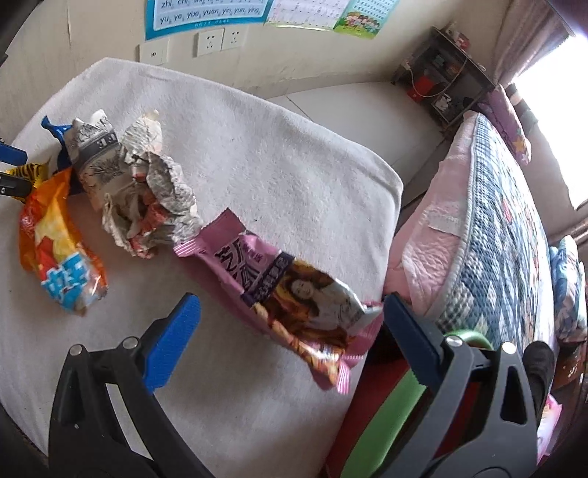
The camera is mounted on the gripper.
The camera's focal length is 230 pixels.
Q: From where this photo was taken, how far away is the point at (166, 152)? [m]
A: 0.188
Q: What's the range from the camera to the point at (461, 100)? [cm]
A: 131.9
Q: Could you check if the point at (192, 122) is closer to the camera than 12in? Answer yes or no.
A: yes
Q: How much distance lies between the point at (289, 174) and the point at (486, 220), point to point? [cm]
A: 32.9
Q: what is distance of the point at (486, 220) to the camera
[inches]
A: 10.7
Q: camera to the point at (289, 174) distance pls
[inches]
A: 8.8
